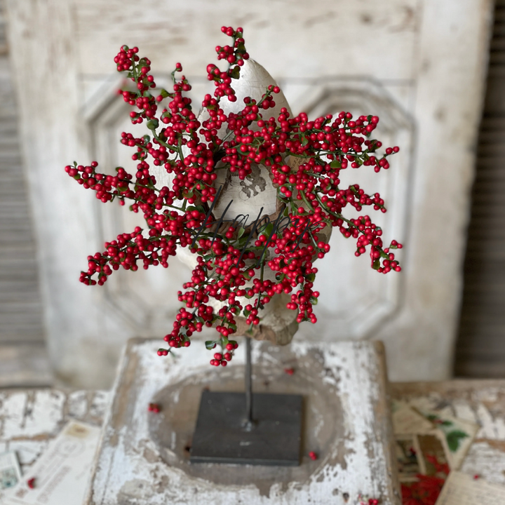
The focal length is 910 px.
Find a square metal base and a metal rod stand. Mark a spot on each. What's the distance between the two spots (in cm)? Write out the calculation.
Square metal base: pixel (245, 442), depth: about 76.8 cm
Metal rod stand: pixel (248, 387), depth: about 77.1 cm
Gap across the image: about 4.6 cm
Depth gap = 77.1 - 76.8 = 0.3 cm
Distance = sqrt(gap across the image^2 + depth gap^2) = sqrt(4.6^2 + 0.3^2) = 4.6 cm
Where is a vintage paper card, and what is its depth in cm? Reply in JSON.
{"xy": [454, 436], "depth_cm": 85.6}
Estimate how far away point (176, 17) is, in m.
0.964
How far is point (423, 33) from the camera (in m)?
0.958
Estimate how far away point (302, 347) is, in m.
0.886
